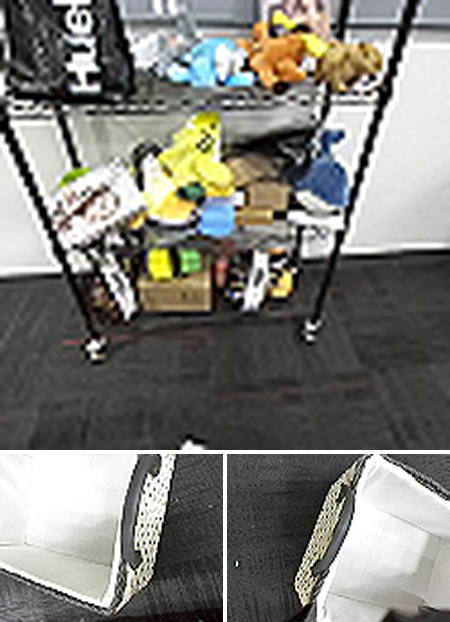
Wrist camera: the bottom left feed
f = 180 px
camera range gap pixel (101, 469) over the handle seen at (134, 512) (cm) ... 20.1
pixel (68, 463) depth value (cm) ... 44.1
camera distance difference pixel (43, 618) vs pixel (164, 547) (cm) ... 16.1
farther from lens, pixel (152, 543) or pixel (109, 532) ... pixel (109, 532)
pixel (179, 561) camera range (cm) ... 35.0
